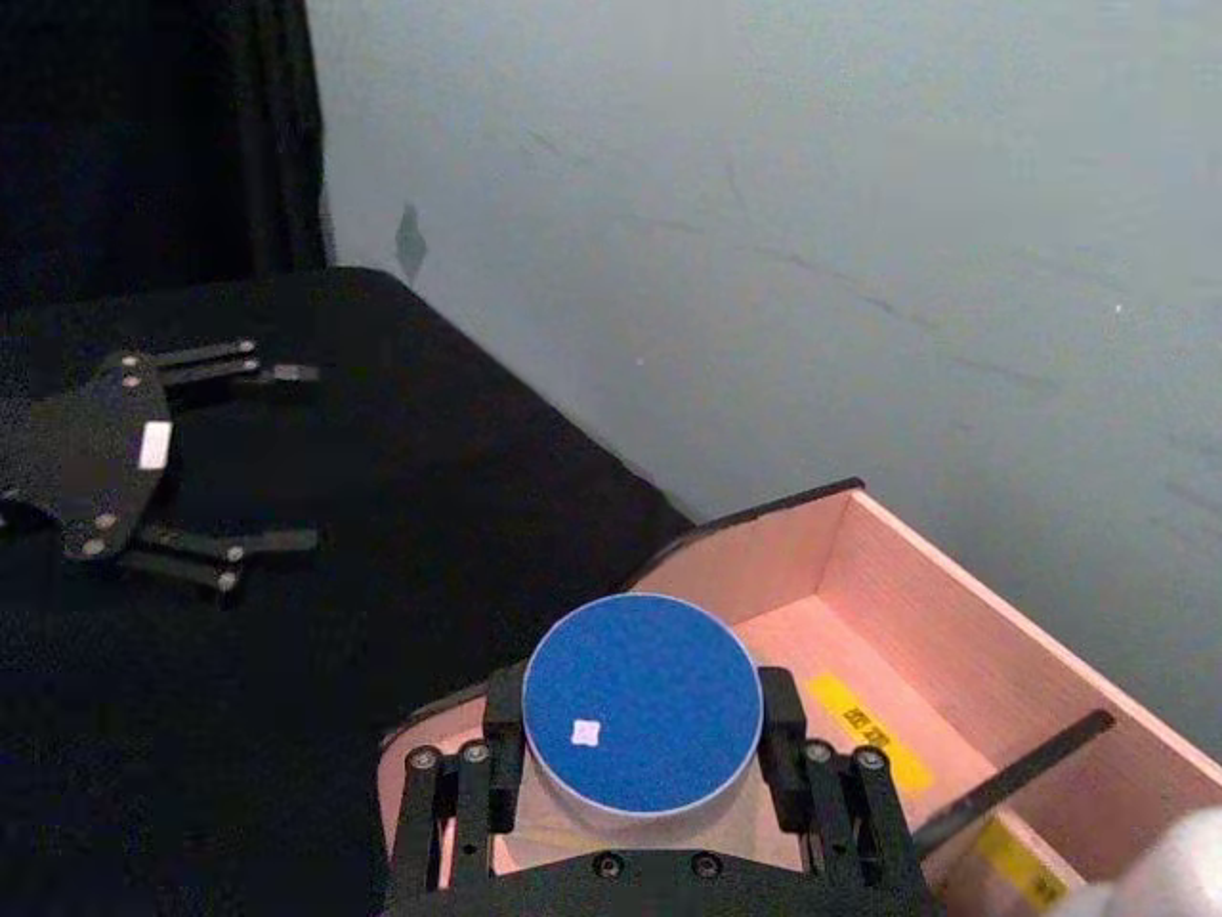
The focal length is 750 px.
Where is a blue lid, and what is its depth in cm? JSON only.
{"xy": [642, 702], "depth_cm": 14.4}
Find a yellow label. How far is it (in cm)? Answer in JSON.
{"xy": [867, 730], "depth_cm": 25.8}
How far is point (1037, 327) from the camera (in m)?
0.282
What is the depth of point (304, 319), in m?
0.664
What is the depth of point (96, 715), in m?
0.328
